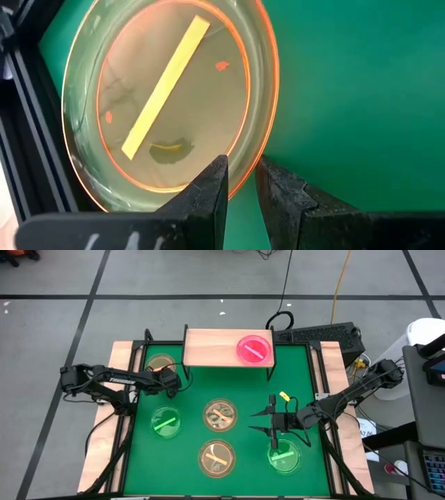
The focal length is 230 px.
the amber translucent plate at <170, 104> offset from the jaw tips along pointing direction (mm): 35
wrist cam up-down from the tool axis to the amber translucent plate at <170, 104> (mm; count down as positive): -22
